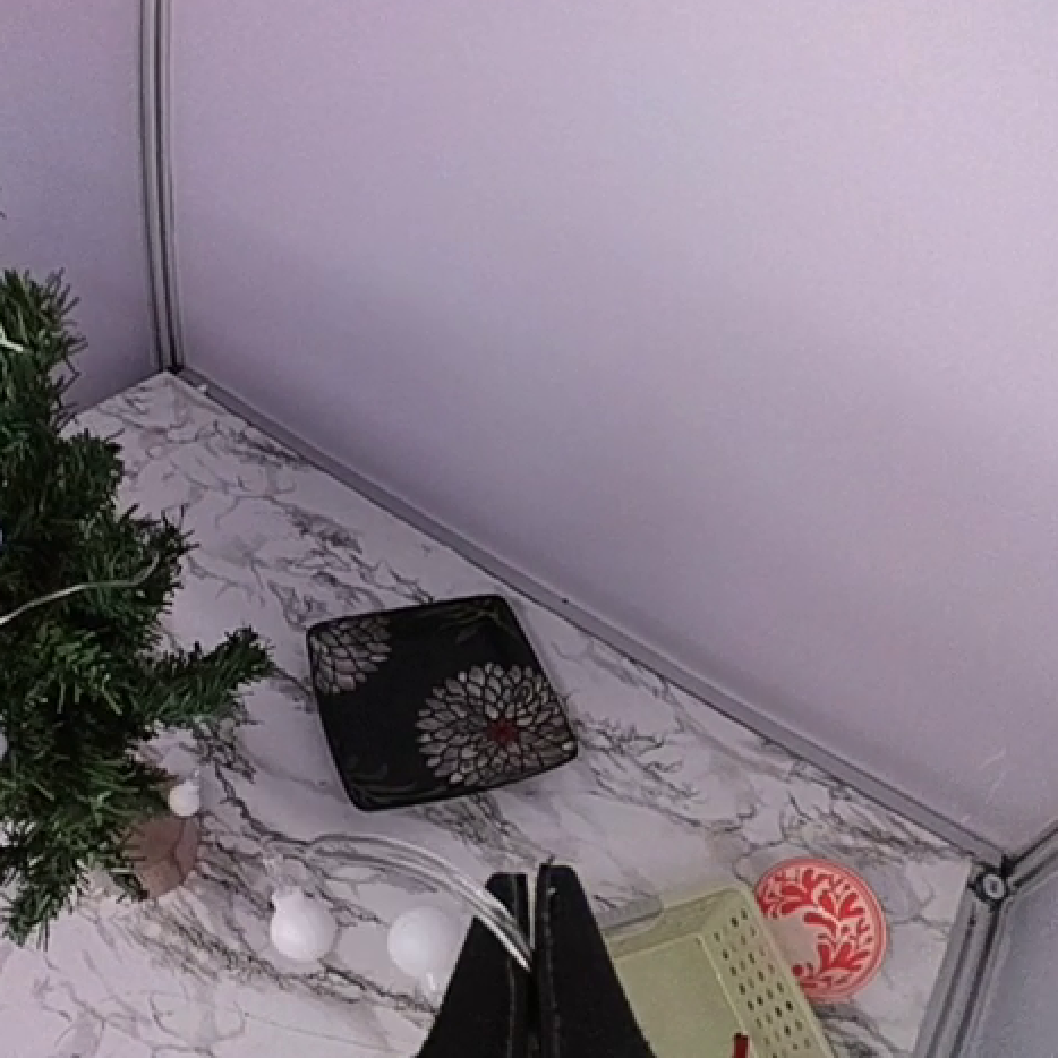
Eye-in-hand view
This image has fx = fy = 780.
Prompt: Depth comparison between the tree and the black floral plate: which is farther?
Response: The black floral plate sits farther back.

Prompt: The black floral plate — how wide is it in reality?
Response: Close to 196 millimeters.

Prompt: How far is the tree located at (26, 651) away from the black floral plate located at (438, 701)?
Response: I get 407 millimeters.

